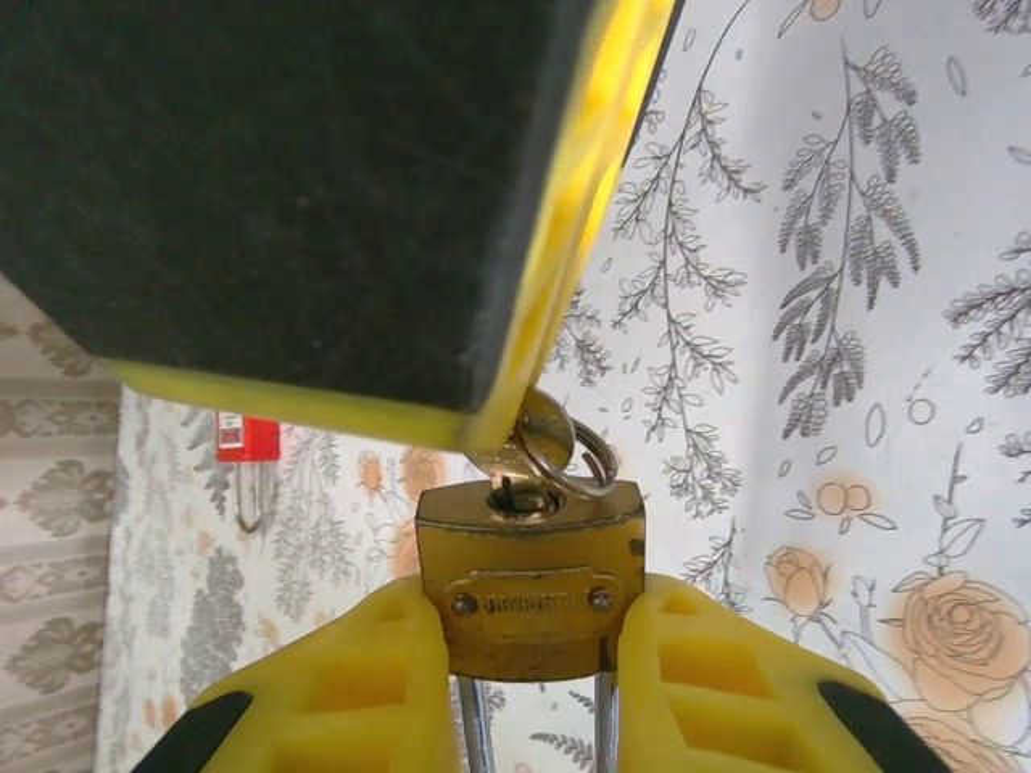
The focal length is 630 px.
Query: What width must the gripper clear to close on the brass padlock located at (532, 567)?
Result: approximately 2.8 cm
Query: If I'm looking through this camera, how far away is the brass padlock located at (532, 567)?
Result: approximately 7.8 cm
